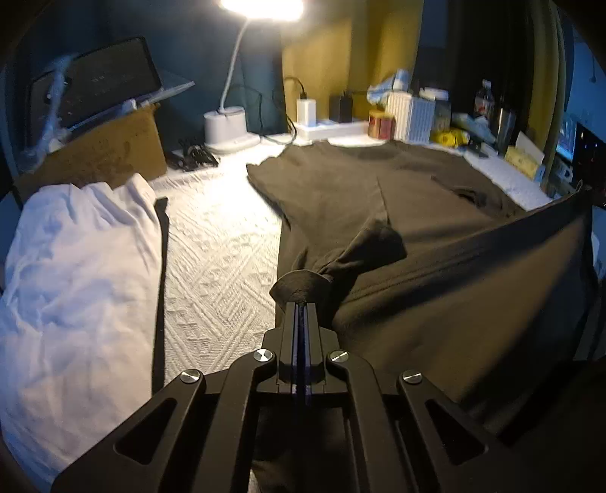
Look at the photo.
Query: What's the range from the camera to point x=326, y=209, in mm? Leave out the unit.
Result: 258
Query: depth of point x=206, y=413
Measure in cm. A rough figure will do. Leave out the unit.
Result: 6
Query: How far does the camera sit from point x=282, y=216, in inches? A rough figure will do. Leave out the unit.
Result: 10
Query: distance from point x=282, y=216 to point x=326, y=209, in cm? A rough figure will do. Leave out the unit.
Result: 5
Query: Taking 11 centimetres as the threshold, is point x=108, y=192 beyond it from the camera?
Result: yes
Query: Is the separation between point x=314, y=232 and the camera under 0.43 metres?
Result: yes
